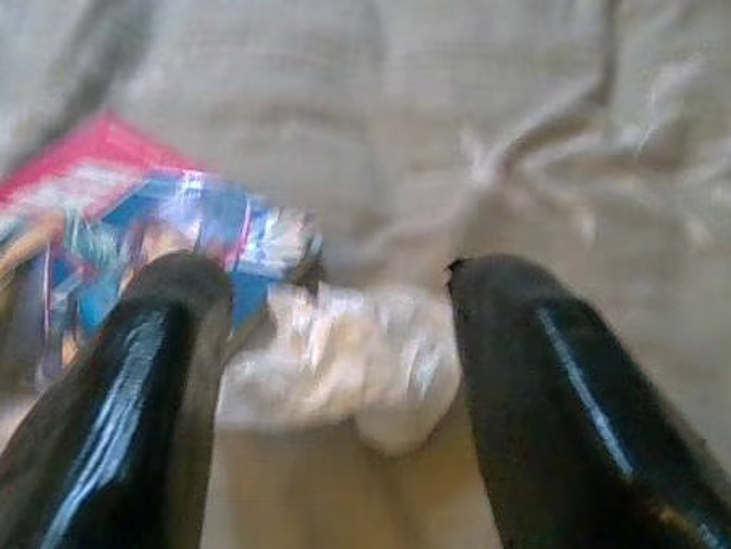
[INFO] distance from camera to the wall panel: Not in view
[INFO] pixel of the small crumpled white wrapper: (339, 357)
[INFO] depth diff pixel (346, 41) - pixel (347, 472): 14.8 centimetres
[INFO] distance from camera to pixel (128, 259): 28.1 centimetres
